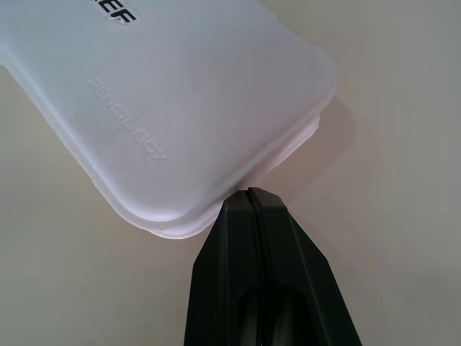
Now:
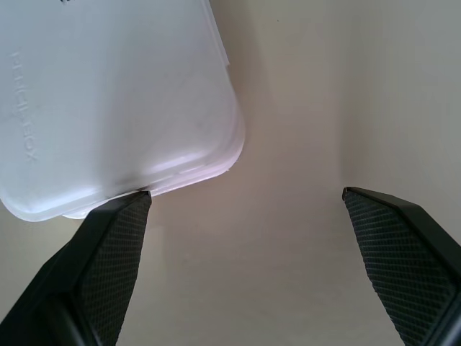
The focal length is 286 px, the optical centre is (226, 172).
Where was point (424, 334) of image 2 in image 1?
on the gripper
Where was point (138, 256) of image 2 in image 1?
on the gripper
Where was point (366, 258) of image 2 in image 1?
on the gripper
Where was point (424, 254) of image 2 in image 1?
on the gripper
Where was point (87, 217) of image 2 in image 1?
on the gripper
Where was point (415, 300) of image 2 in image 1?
on the gripper
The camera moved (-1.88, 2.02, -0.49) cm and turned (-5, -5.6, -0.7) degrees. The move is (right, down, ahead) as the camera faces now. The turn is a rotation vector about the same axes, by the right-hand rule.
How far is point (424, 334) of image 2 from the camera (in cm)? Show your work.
Match in image 1: it moves with the camera, so can't triangulate
Depth by eye ≈ 6.3 cm
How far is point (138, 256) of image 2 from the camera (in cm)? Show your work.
Match in image 1: it moves with the camera, so can't triangulate
Depth by eye ≈ 8.4 cm
